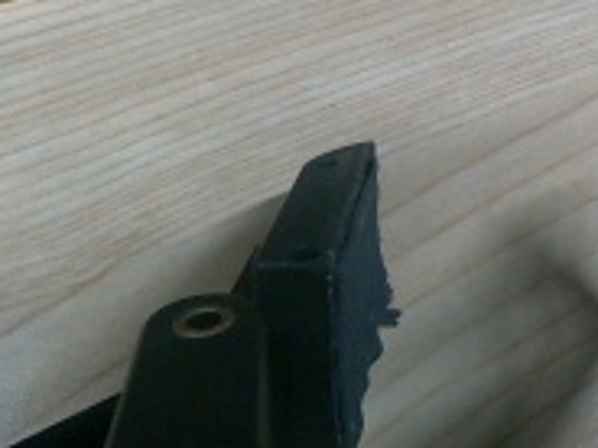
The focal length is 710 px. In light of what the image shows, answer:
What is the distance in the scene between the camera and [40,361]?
107mm

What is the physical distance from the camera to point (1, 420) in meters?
0.10

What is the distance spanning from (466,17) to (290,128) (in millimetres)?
43

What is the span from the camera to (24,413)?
0.10m

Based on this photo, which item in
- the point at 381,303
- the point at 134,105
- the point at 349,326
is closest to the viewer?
the point at 349,326

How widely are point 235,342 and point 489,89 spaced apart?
79 mm

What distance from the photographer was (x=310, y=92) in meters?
0.13

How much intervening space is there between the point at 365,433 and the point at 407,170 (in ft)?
0.14

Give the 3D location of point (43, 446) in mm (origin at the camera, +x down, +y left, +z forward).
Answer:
(20, 22, 69)

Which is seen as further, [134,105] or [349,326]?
[134,105]

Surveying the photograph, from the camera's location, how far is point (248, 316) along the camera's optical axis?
0.07 m

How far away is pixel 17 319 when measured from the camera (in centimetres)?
11.0

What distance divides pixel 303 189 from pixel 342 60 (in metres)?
0.05

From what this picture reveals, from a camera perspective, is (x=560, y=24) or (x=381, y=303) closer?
(x=381, y=303)

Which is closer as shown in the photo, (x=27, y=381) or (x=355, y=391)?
(x=355, y=391)

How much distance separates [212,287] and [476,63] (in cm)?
6.3

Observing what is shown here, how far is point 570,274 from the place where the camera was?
0.11m

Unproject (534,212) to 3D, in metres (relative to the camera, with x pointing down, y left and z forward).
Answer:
(-0.002, -0.040, 0.114)

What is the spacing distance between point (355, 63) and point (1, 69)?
60 millimetres

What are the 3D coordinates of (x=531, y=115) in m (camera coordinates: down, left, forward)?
(-0.020, -0.042, 0.123)

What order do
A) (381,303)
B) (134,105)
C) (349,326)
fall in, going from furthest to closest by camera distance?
(134,105) > (381,303) > (349,326)

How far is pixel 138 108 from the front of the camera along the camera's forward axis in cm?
12.6

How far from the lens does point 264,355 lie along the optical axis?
0.07 m
